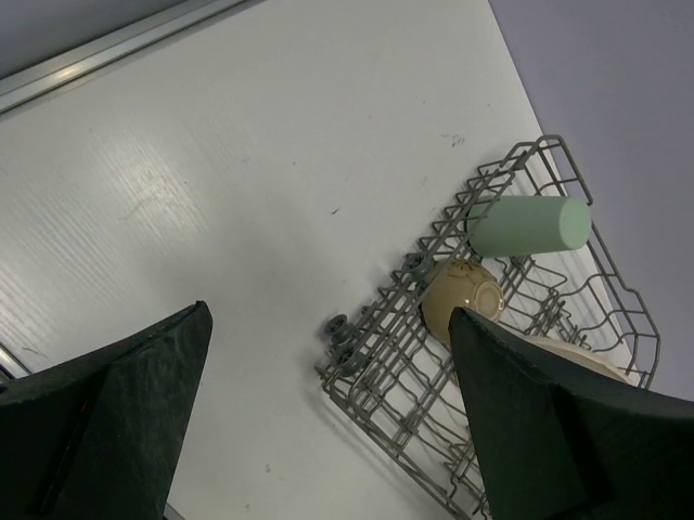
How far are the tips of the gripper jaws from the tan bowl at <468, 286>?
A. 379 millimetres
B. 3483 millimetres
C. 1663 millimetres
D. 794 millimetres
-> A. 379 millimetres
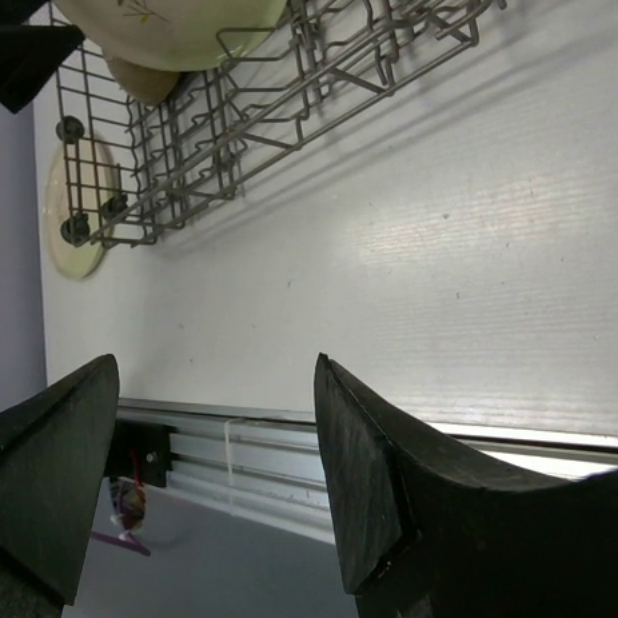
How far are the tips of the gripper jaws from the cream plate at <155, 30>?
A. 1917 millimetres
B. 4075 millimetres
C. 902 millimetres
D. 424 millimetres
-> D. 424 millimetres
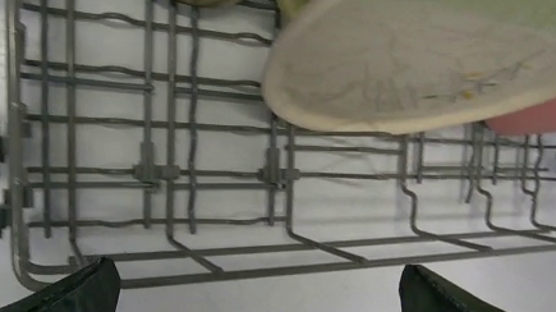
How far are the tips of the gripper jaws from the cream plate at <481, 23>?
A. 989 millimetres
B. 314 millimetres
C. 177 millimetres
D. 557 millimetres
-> C. 177 millimetres
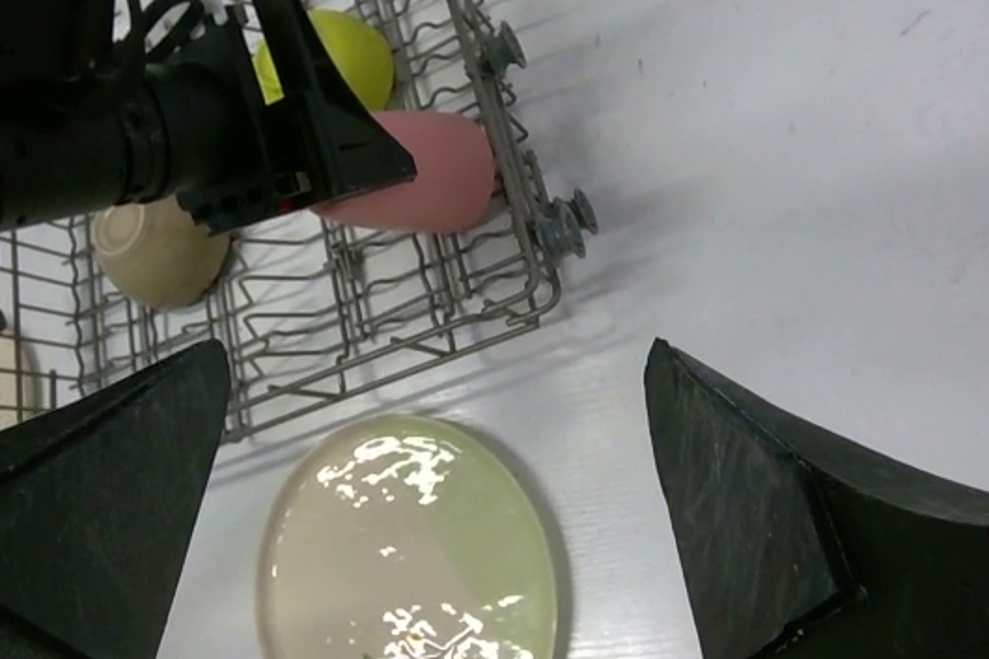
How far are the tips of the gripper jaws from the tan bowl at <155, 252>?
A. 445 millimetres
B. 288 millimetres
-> A. 445 millimetres
